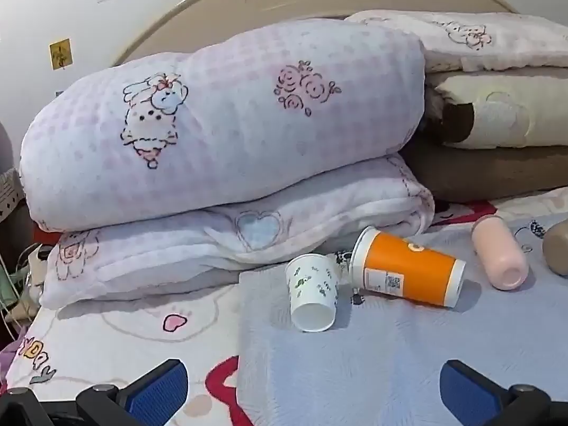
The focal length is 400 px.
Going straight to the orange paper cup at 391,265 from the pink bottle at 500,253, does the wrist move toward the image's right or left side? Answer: left
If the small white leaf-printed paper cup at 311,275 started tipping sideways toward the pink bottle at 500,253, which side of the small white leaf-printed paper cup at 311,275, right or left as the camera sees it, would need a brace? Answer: right
